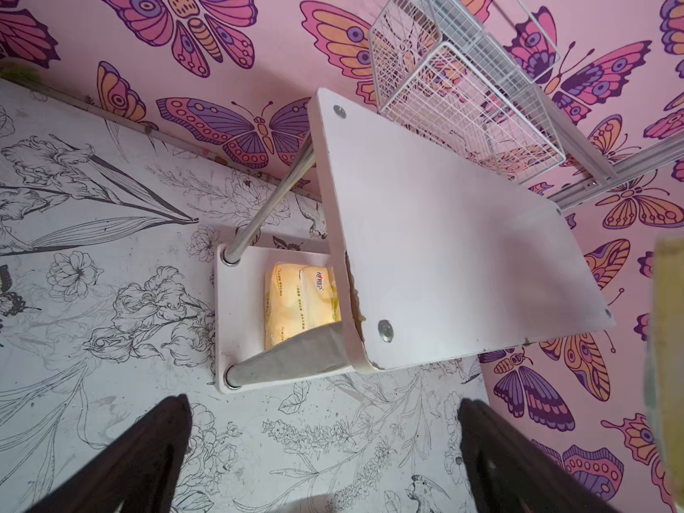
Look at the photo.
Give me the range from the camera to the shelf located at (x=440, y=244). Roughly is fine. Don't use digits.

two hundred thirty-five millimetres

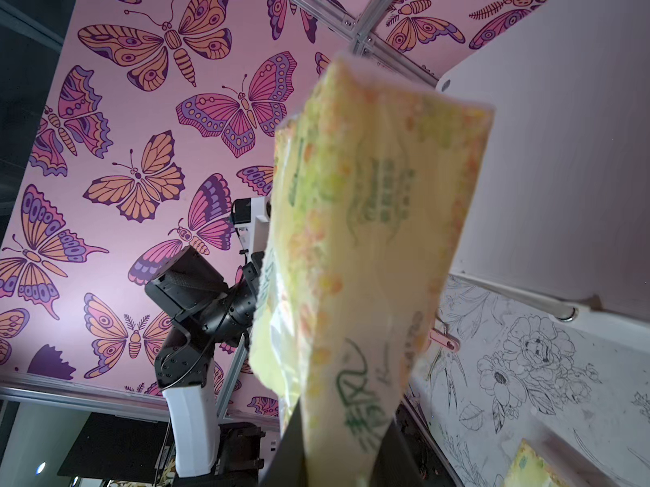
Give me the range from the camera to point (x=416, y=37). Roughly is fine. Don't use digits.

six hundred seventeen millimetres

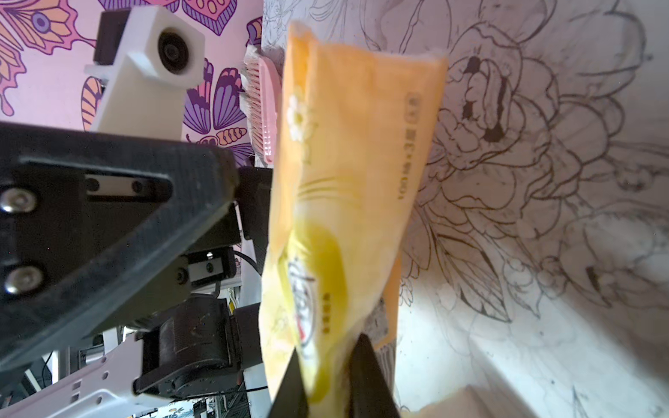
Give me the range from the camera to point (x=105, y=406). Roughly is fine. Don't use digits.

two hundred fifty-nine millimetres

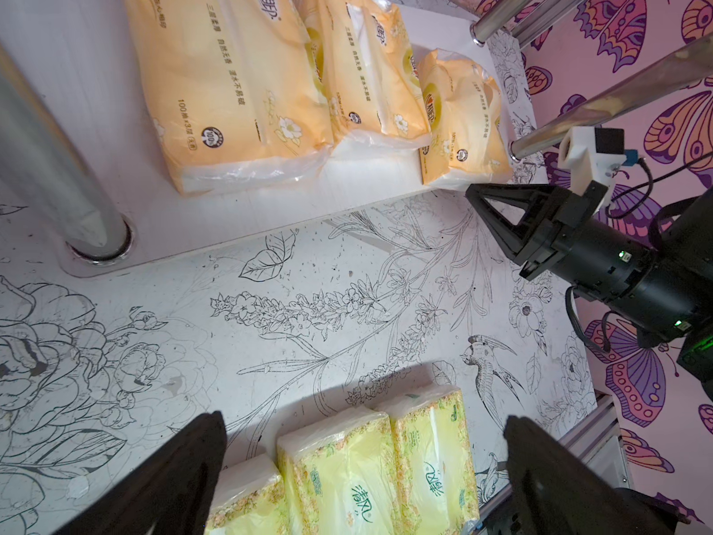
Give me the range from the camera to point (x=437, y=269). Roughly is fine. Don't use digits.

three hundred eighty-nine millimetres

